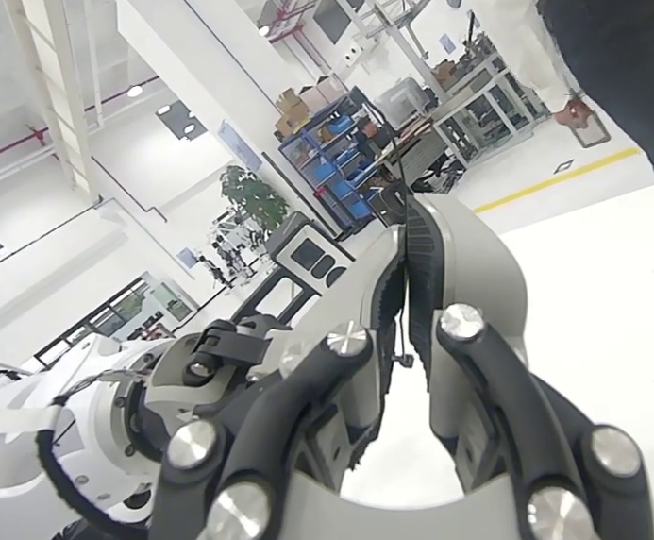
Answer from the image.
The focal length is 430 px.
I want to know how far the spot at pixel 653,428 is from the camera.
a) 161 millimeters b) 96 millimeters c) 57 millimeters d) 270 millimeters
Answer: d) 270 millimeters
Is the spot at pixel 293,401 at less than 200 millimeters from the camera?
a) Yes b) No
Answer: a) Yes
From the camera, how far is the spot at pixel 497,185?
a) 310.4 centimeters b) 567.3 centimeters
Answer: a) 310.4 centimeters
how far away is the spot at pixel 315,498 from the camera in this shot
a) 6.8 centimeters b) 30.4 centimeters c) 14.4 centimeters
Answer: a) 6.8 centimeters
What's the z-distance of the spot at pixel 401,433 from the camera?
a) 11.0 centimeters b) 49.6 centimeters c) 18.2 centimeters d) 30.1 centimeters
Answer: b) 49.6 centimeters
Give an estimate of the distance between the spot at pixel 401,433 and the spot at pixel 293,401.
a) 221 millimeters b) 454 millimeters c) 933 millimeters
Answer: b) 454 millimeters
